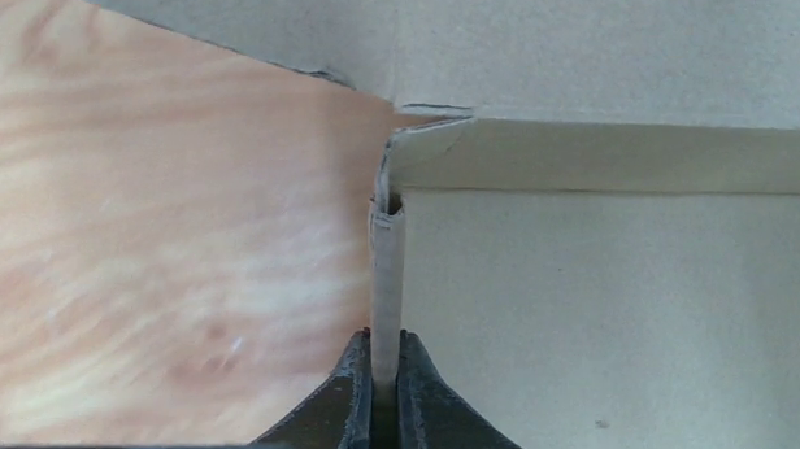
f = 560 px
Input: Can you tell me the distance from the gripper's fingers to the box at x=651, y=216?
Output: Roughly 86 millimeters
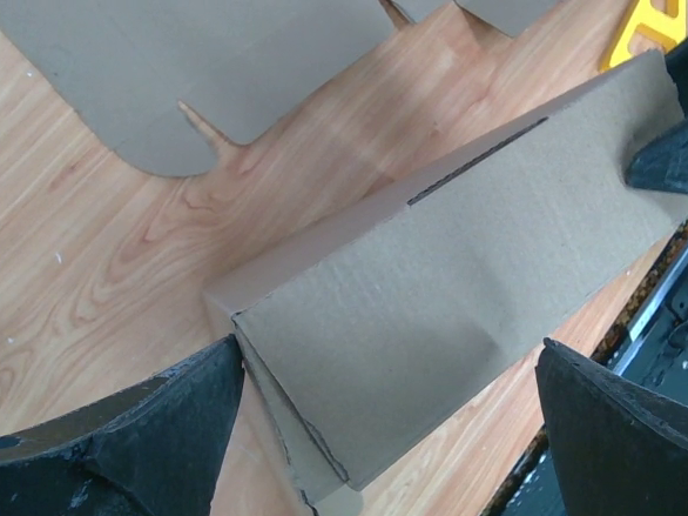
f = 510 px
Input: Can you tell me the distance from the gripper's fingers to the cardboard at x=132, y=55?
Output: Roughly 336 millimeters
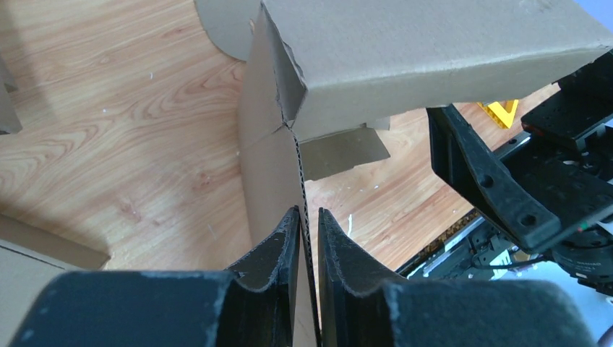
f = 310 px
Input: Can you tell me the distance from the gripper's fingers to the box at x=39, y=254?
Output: Roughly 287 millimeters
